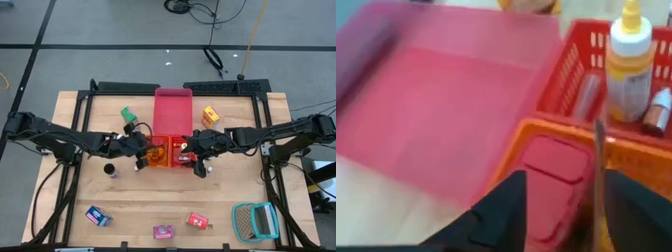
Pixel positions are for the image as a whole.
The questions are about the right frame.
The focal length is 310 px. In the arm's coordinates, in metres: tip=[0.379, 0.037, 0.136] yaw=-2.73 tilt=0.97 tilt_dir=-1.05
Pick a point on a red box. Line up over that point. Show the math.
Red box: at (550, 180)
Where the gripper would land: (575, 234)
Error right in the image ~ -0.012 m
Error up in the image ~ 0.028 m
Image right, in the arm's axes = (cos(yaw), sin(yaw)) = (cos(-2.73), sin(-2.73)) = (-0.916, -0.400)
Image up, in the arm's axes = (-sin(yaw), cos(yaw)) = (0.400, -0.916)
Move = error right * image right + error up * image up = -0.012 * (-0.916, -0.400) + 0.028 * (0.400, -0.916) = (0.022, -0.021) m
Target = tip + move = (0.379, 0.037) + (0.022, -0.021) = (0.401, 0.016) m
Distance to move = sqrt(0.022**2 + (-0.021)**2) = 0.030 m
Lined up before moving (within 0.02 m)? 0.030 >= 0.02, so no
